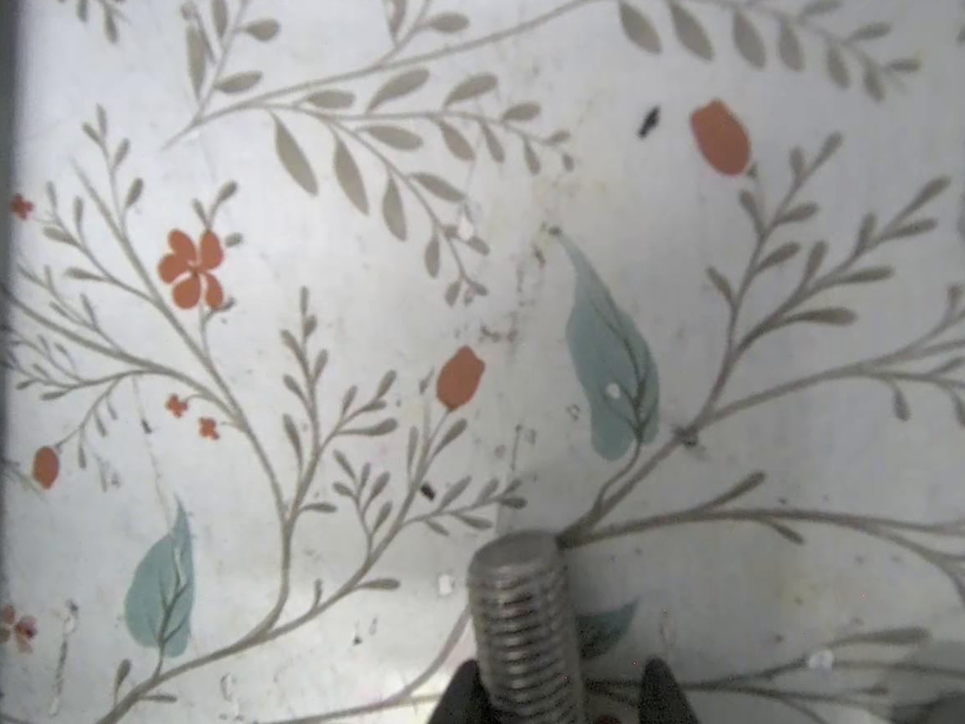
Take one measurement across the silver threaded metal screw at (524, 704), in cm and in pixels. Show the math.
Physical size ~ 1.4 cm
Edges: (491, 710), (584, 696)
Size in pixels = sqrt((584 - 491)**2 + (710 - 696)**2) = 94 px
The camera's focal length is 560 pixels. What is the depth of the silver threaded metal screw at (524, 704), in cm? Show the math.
Depth = focal length * physical size / size in pixels = 560 * 1.4 / 94 = 8.3 cm
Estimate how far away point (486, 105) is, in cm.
8.0
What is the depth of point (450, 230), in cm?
8.5
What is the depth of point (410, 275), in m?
0.087
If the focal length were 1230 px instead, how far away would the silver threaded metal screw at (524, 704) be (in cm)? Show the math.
Depth = focal length * physical size / size in pixels = 1230 * 1.4 / 94 = 18.3 cm
